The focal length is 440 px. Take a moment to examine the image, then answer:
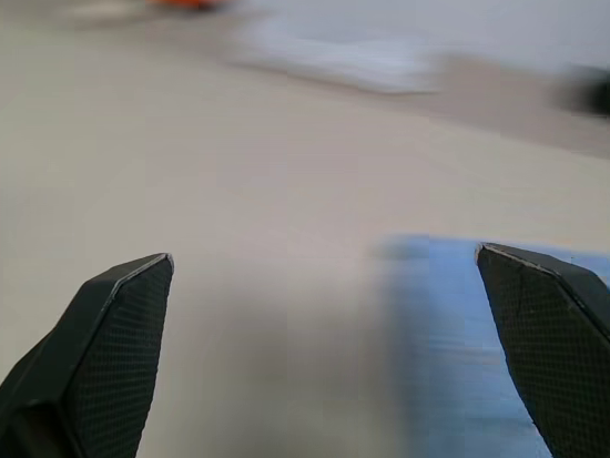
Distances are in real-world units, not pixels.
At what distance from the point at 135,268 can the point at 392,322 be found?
0.145 metres

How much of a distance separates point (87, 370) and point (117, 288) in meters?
0.016

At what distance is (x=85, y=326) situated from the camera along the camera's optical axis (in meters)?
0.063

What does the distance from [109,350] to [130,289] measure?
0.040 feet

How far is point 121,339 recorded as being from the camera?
0.228ft

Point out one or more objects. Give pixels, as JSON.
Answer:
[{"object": "towel", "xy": [487, 375]}]

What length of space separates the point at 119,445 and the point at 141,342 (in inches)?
0.70

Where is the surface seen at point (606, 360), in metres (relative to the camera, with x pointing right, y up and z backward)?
(0.043, -0.019, -0.064)

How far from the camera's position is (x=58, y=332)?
62mm

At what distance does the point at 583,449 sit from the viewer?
2.67 inches

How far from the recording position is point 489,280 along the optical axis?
99mm

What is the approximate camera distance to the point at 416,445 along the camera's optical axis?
0.508ft

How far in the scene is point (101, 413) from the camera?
62mm

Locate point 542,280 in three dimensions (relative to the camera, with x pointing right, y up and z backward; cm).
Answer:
(4.2, -0.9, -7.9)

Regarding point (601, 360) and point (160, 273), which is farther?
point (160, 273)

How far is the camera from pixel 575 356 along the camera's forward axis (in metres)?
0.070

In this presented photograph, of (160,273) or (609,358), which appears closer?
(609,358)
